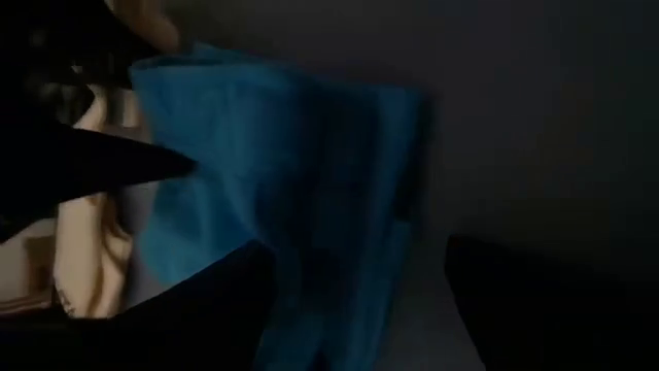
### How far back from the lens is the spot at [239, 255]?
About 8.6 centimetres.

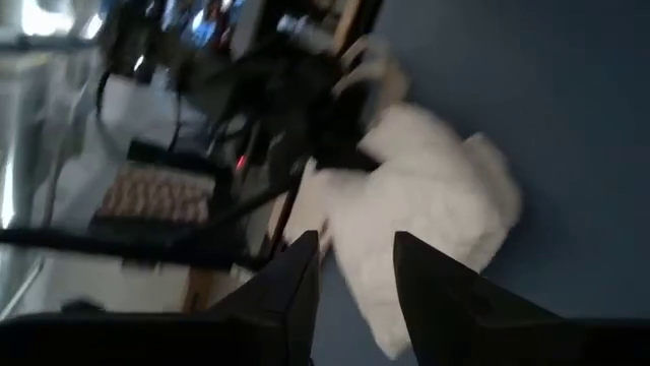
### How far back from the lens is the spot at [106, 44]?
About 44.0 centimetres.

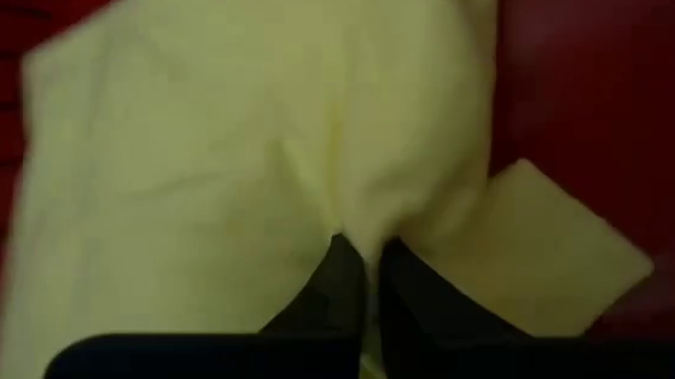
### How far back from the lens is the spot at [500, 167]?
About 12.9 centimetres.

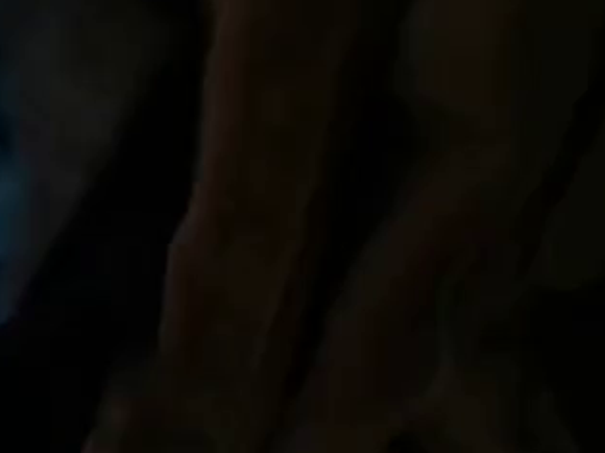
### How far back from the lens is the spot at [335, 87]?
About 9.6 centimetres.

